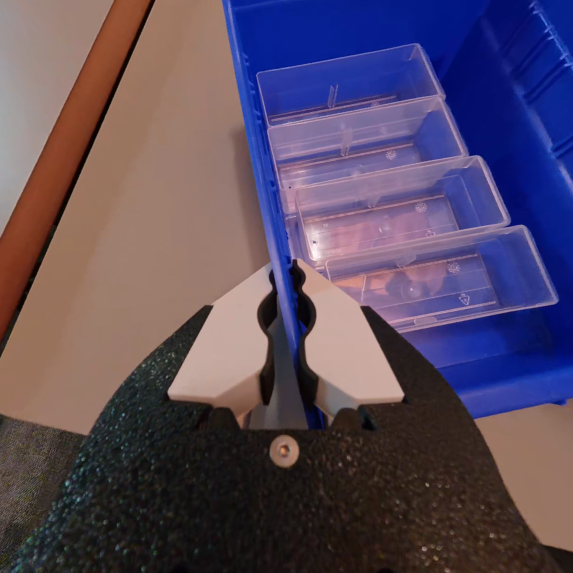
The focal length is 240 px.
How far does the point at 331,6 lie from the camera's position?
0.172 meters

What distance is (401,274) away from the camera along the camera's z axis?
197 mm

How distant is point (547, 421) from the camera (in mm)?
175

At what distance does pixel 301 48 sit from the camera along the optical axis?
192mm

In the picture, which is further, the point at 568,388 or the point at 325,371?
the point at 568,388

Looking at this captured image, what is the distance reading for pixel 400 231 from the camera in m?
0.206

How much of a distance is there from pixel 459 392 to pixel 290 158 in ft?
0.706

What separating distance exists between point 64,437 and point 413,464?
124.1 centimetres

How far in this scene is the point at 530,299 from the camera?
0.169 metres

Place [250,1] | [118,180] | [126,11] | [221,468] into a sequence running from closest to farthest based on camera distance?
[221,468] → [250,1] → [118,180] → [126,11]

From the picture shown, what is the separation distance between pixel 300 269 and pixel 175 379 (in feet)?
0.244

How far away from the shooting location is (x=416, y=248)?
0.584 ft

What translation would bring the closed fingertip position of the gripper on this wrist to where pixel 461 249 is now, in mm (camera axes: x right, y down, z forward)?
(140, -15, 40)

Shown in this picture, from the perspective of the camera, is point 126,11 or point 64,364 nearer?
point 64,364

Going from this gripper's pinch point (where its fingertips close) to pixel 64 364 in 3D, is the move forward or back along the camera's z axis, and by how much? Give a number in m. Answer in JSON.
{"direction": "forward", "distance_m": 0.038}

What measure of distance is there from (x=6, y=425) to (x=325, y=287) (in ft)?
4.480

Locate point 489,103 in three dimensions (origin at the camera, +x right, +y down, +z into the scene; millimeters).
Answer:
(168, -151, 199)

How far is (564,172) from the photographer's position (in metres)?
0.161

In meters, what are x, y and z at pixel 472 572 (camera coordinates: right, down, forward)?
(0.028, 0.044, 0.037)

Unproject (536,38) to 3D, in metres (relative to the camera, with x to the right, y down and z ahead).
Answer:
(0.170, -0.169, 0.163)

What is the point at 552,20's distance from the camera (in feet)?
0.507

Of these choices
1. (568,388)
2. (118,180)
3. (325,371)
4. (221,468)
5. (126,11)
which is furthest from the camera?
(126,11)

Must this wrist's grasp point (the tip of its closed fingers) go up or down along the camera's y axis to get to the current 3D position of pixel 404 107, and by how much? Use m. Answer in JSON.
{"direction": "up", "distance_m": 0.128}

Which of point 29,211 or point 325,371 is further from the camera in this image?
point 29,211

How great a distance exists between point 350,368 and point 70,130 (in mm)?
317

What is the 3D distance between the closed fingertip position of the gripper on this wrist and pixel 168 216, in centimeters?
13.5

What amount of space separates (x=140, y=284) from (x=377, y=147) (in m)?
0.244
